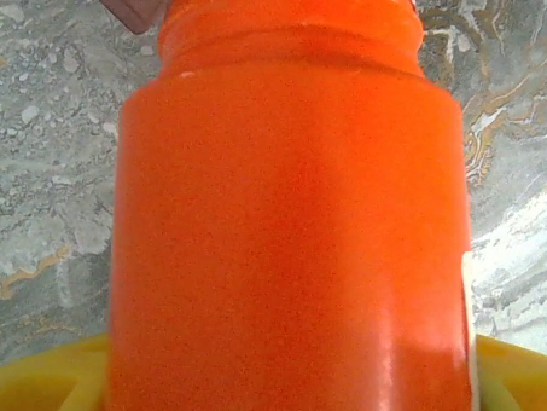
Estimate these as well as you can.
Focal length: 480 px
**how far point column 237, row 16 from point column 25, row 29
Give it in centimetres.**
About 7.6 cm

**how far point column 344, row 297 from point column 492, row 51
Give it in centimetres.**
About 10.1 cm

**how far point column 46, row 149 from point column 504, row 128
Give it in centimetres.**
About 11.9 cm

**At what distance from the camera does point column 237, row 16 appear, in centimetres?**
About 6.0 cm

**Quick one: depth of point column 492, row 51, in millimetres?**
About 124 mm

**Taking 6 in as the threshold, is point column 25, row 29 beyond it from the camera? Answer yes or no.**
No

